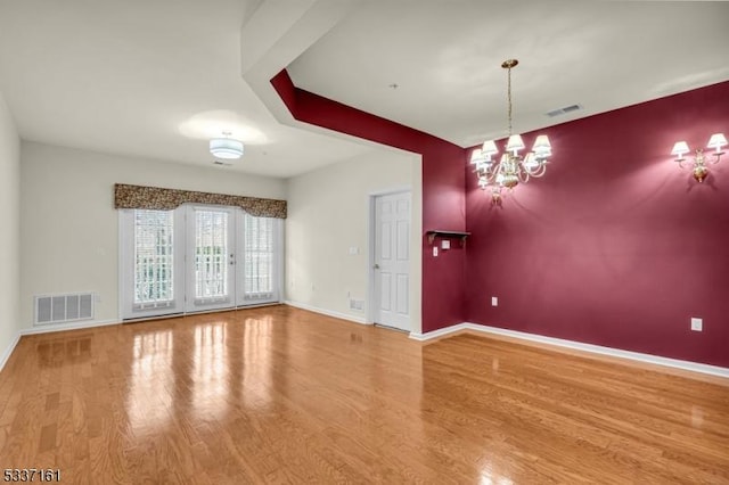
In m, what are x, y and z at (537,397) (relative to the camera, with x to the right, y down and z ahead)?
(1.47, 1.33, 2.93)

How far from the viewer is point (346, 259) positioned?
20.1ft

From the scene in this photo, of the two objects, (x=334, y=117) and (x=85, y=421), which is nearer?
(x=85, y=421)

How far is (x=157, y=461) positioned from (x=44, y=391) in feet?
6.13

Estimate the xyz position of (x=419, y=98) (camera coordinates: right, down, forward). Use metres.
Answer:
(0.60, -1.56, 3.71)

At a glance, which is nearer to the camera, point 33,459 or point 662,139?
point 33,459

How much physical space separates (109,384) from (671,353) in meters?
5.67

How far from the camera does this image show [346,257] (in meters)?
6.14

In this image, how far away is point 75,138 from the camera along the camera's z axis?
4.88 metres

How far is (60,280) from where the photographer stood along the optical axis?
17.1 feet

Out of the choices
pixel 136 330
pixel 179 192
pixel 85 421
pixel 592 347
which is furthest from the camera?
pixel 179 192

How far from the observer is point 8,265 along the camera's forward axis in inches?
157

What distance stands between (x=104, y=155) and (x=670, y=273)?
8001 millimetres

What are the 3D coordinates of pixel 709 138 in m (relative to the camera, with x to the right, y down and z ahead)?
(3.47, -1.05, 3.46)

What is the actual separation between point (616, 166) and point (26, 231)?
7957 mm

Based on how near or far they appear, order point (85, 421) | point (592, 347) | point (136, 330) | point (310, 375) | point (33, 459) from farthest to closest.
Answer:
point (136, 330) → point (592, 347) → point (310, 375) → point (85, 421) → point (33, 459)

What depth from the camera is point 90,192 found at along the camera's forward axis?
18.0 ft

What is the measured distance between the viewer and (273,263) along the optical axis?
24.7ft

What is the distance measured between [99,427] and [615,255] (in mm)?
5224

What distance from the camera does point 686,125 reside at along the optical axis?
11.8 feet

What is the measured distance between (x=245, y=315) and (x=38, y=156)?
3932mm

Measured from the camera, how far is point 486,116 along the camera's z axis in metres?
4.20

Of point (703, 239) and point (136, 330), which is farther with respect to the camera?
point (136, 330)
